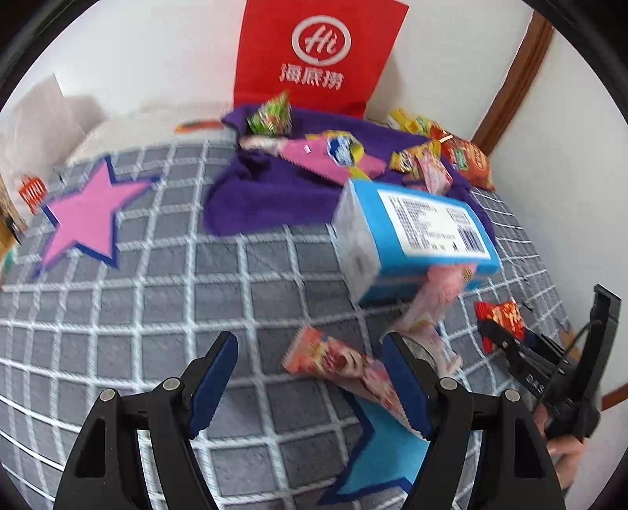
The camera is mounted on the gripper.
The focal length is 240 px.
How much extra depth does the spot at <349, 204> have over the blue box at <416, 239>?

~0.024 m

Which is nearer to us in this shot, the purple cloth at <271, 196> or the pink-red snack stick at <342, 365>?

The pink-red snack stick

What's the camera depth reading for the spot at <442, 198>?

~0.207 m

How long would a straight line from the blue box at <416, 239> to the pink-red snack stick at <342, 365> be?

~0.102 m

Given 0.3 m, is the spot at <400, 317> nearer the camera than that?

Yep

